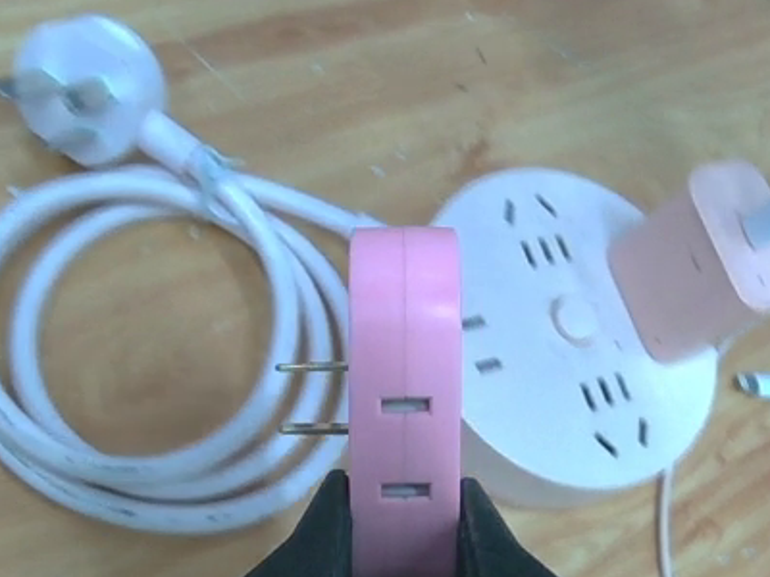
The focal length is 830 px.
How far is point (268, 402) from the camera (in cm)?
22.0
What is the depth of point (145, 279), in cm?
22.9
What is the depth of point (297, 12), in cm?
27.8
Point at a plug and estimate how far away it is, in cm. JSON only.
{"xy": [81, 85], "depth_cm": 21.2}
